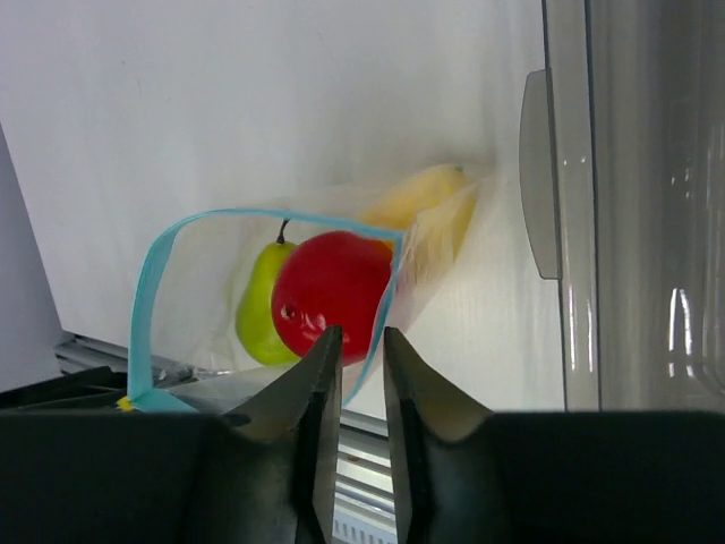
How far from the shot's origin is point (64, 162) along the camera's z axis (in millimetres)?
560

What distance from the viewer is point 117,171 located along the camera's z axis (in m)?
0.506

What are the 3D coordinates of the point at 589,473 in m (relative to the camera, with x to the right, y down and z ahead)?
(0.016, 0.014, 0.031)

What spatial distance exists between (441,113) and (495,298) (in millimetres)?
132

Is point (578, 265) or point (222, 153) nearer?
point (578, 265)

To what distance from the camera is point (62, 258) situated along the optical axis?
63.9cm

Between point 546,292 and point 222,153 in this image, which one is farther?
point 222,153

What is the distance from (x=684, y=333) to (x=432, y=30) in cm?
24.2

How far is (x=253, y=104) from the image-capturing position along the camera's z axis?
0.376 metres

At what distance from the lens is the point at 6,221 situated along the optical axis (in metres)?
0.663

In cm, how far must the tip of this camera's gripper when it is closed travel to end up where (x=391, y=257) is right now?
8.2

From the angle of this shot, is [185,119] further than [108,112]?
No

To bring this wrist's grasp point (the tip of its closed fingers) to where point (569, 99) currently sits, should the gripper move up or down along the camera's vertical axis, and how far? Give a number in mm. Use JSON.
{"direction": "up", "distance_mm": 92}

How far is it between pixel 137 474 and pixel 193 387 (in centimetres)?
24.4

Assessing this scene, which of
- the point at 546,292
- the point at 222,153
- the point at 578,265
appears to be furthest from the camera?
the point at 222,153

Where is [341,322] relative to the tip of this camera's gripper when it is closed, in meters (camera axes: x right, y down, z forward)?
(-0.010, 0.002, 0.064)

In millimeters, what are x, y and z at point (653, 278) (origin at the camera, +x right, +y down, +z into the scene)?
(169, 1, 259)

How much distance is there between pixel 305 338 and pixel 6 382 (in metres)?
0.725

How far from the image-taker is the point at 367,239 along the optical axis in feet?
0.757

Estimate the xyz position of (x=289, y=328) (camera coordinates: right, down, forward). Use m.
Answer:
(-0.039, 0.026, 0.225)

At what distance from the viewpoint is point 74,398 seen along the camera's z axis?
0.846 ft

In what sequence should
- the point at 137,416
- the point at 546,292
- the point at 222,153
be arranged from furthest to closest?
the point at 222,153 > the point at 546,292 > the point at 137,416

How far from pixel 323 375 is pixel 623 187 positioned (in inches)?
9.17

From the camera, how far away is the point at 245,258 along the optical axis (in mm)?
432

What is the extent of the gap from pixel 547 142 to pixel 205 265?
0.379 metres

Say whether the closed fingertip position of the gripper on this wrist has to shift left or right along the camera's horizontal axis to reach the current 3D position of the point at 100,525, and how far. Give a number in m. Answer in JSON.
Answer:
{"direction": "left", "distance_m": 0.016}

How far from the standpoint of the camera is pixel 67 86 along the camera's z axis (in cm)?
50.8
